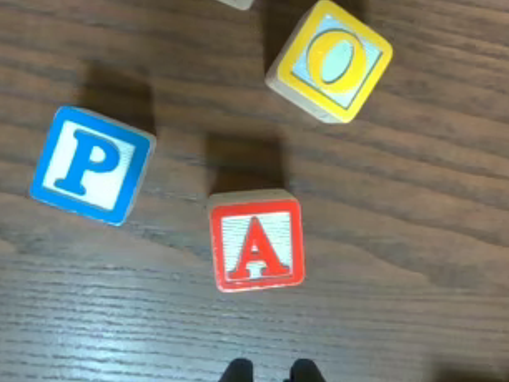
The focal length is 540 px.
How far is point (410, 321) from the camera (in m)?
0.221
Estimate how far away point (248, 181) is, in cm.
20.4
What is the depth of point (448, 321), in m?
0.224
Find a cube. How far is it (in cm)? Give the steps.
Location: (326, 68)
Opposite edges: (291, 38), (370, 90)
Size in pixels = √((370 - 291)² + (90 - 38)²) = 95 px
True size ≈ 3.0 cm
Distance = focal length × true size / size in pixels = 540 × 3.0 / 95 = 17.1 cm
